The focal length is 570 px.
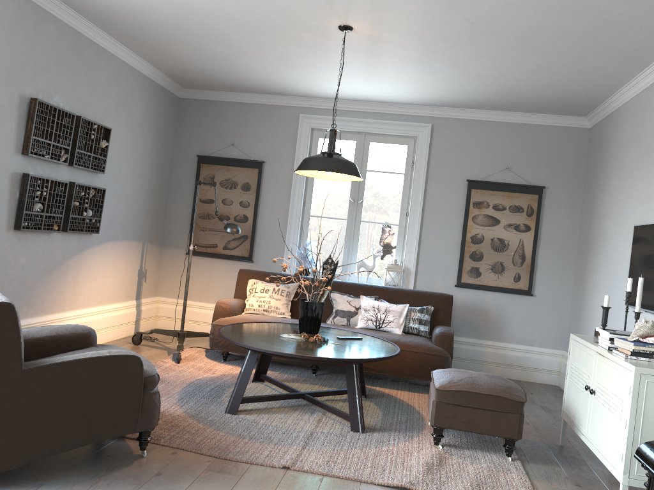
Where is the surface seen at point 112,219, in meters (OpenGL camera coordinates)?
(-2.03, 0.20, -5.36)

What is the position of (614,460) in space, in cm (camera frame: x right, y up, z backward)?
(144, -110, -284)

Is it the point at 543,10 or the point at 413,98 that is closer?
the point at 543,10

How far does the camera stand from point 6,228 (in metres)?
3.99

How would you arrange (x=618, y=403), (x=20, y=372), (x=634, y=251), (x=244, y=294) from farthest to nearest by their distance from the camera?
(x=244, y=294) > (x=634, y=251) > (x=618, y=403) > (x=20, y=372)

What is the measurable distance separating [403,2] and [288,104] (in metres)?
2.86

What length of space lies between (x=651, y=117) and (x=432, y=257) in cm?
247

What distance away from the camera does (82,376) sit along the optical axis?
2581 millimetres

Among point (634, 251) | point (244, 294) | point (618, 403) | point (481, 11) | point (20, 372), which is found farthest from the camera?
point (244, 294)

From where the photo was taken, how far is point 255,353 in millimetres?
3743

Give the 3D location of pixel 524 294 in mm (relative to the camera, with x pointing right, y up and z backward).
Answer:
(2024, -546, -5818)

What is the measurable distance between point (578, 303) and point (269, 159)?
3.54 meters

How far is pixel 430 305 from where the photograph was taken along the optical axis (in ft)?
17.7

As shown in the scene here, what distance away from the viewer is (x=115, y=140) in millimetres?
5267

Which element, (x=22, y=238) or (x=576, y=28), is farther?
(x=22, y=238)

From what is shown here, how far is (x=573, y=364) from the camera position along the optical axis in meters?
3.71

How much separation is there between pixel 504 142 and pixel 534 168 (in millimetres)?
415

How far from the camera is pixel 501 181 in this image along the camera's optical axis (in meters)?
5.92

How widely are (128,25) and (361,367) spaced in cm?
328

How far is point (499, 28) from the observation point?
3783 mm

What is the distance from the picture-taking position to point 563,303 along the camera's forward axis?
5.80 meters

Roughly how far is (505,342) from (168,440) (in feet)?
12.7

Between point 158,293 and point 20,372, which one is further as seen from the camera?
point 158,293
